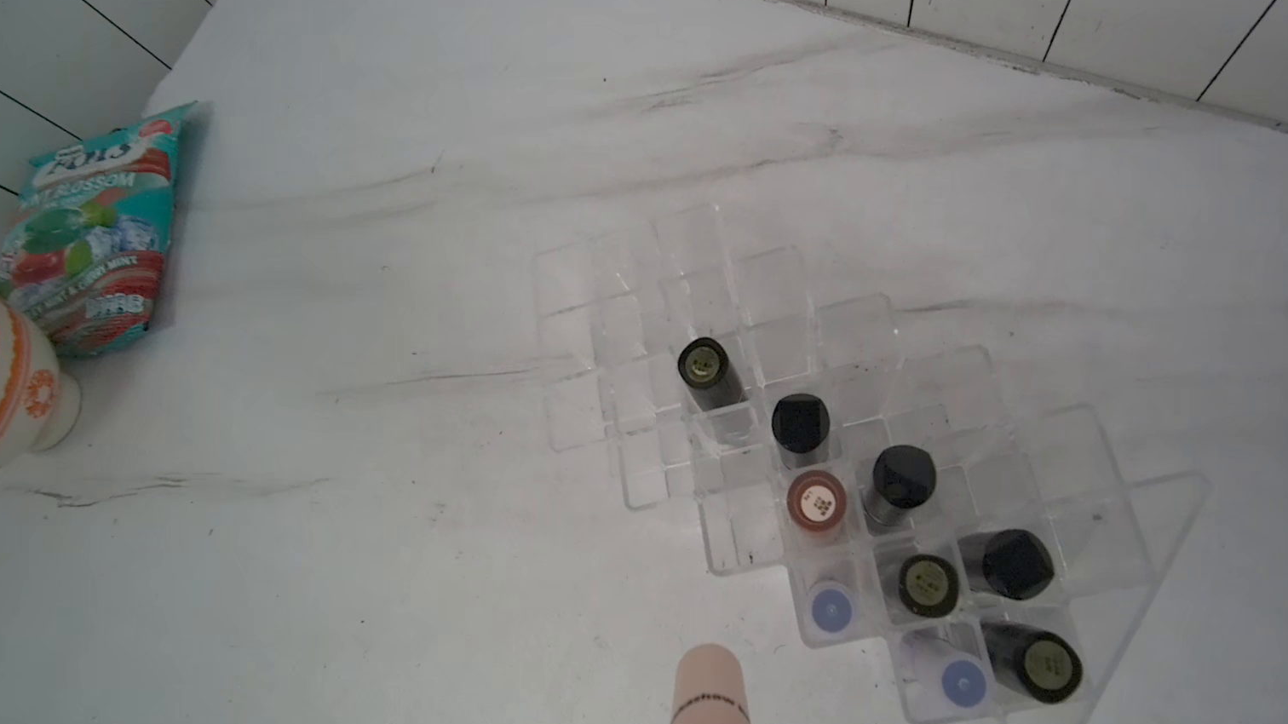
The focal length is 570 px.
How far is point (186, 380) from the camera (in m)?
0.36
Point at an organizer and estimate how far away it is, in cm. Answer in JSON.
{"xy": [644, 290], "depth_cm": 31.0}
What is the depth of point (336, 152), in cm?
37.7
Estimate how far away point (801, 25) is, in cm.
32.8
